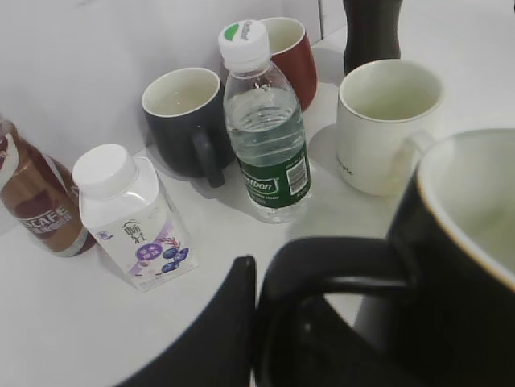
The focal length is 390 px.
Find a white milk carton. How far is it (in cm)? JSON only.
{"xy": [133, 213], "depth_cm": 27.6}
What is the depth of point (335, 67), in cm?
51.6
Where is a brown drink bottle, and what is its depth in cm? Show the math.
Pixel: (36, 202)
Edges: (12, 215), (58, 168)
Size in pixels = sqrt((58 - 12)^2 + (215 - 168)^2) = 66 px
True size ≈ 5.2 cm
Depth = focal length * true size / size in pixels = 390 * 5.2 / 66 = 30.7 cm
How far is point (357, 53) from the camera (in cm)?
44.1
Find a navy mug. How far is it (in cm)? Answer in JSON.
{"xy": [183, 117], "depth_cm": 35.3}
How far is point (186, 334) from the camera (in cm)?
7.8
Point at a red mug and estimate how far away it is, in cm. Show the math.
Pixel: (290, 56)
Edges: (281, 17), (307, 107)
Size in pixels = sqrt((307 - 281)^2 + (107 - 17)^2) = 94 px
True size ≈ 10.5 cm
Depth = focal length * true size / size in pixels = 390 * 10.5 / 94 = 43.6 cm
